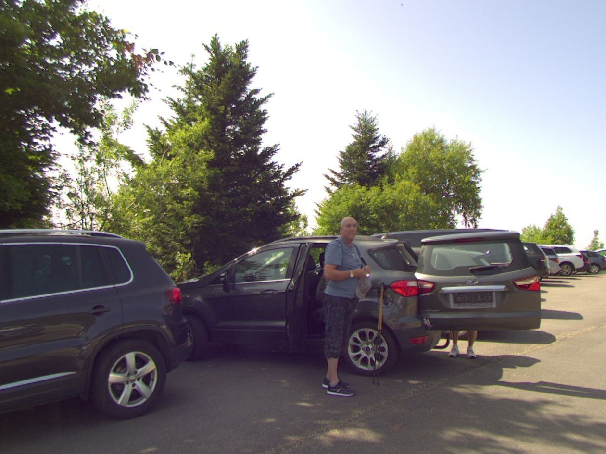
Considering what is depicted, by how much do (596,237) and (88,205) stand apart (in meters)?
52.3

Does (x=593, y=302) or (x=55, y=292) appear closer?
(x=55, y=292)

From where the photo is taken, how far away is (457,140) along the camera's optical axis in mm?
31134

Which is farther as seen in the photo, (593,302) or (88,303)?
(593,302)

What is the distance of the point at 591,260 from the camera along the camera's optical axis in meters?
29.4

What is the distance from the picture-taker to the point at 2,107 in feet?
20.8

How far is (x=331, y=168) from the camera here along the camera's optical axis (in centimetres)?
3020

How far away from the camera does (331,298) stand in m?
4.85

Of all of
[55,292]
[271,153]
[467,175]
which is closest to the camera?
[55,292]

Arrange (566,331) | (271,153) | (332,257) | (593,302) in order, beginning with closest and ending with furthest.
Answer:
(332,257) < (566,331) < (593,302) < (271,153)

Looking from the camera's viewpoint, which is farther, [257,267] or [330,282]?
[257,267]

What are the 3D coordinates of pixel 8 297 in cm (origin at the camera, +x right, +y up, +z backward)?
(-230, -53, -356)

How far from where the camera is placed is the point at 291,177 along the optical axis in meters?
15.6

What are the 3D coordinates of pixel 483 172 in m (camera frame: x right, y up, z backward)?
(11.20, 3.23, -30.77)

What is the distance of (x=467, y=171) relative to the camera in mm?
30904

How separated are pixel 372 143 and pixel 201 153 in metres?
18.6

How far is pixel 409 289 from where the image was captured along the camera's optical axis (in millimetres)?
5508

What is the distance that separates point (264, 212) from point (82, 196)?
5.82 m

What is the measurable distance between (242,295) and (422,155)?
2398 cm

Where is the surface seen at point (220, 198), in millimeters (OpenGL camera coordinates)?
(-2575, 856, -14737)

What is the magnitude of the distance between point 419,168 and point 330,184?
5442 mm

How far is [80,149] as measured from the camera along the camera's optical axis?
359 inches

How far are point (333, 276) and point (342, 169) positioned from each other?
85.2 ft
